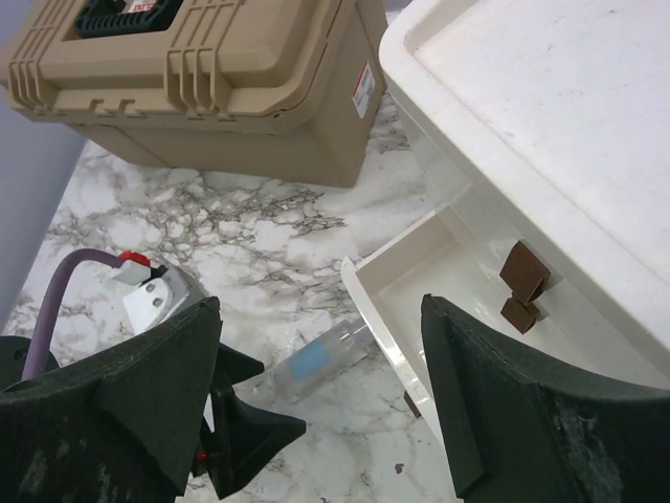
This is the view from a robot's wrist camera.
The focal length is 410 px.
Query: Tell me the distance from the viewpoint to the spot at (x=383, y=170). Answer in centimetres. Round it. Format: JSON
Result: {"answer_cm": 49}
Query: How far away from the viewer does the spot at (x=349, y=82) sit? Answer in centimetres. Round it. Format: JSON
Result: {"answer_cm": 42}
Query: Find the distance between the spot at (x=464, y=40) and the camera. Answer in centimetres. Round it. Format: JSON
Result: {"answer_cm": 21}
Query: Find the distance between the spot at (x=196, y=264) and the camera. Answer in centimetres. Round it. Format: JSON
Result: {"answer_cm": 54}
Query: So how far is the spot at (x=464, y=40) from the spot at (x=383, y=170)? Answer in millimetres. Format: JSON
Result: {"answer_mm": 278}
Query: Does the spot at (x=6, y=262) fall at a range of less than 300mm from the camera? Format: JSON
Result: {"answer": false}
